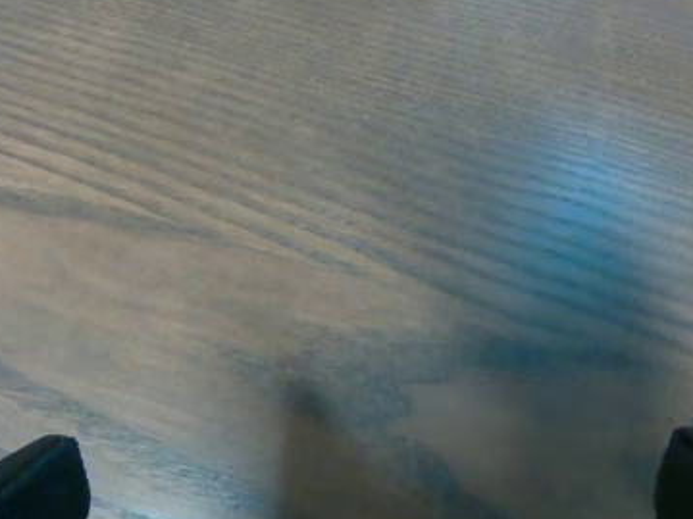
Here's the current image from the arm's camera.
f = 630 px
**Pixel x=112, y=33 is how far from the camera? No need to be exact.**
0.25 m

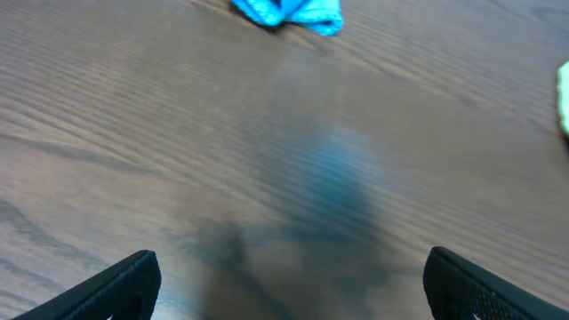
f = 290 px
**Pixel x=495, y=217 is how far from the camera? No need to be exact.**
0.24 m

